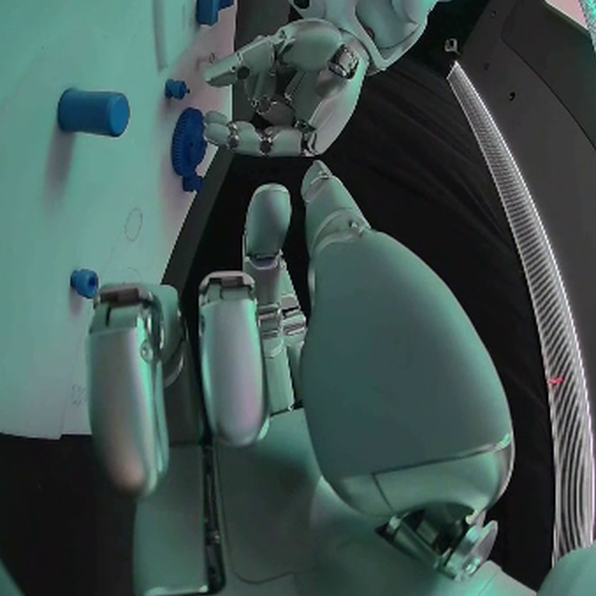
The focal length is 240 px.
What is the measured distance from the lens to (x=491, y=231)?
1.375 meters

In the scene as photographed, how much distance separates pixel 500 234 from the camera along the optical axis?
140.1 cm

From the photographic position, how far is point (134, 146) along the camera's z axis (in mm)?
146

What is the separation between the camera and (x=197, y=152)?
230 mm

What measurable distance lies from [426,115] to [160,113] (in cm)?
216.1

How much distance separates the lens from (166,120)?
176 millimetres

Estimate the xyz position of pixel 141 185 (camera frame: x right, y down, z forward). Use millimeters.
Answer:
(-138, -73, 173)

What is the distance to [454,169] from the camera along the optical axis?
4.749ft

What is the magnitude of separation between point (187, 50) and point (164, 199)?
0.396 ft

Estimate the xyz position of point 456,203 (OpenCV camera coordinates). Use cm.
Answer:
(108.6, -51.4, 132.9)

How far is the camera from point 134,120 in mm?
135

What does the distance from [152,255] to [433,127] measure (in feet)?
7.017

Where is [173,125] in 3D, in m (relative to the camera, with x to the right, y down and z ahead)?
(-0.127, -0.129, 0.191)

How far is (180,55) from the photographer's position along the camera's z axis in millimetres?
151

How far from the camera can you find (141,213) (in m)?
0.185

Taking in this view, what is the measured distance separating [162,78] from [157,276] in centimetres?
16.4
